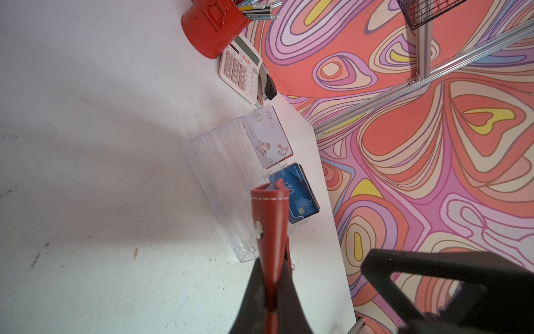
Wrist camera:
Input: Does the white VIP card at column 262, row 124 have a width larger than 10 cm?
Output: no
Input: How far away does the red pen cup sit from the point where this was shot? Tell me briefly.
Output: Estimated at 33.9 cm.
Input: Give me the depth of the white VIP card at column 262, row 124. Tell me briefly.
Output: Somewhere near 31.1 cm.
Input: What is the depth value of the blue credit card at column 303, row 202? Tell me briefly.
Output: About 32.1 cm.
